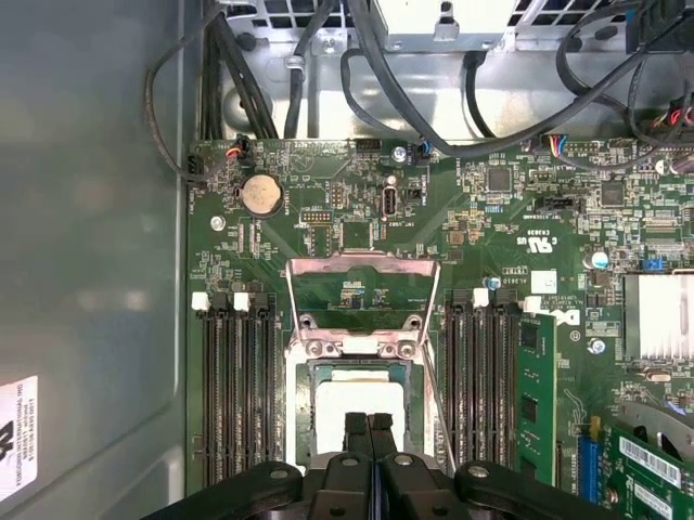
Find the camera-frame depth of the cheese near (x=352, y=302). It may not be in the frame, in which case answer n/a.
n/a
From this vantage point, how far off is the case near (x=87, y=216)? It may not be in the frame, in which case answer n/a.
14.5 cm
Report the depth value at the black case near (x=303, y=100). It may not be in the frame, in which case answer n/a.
n/a
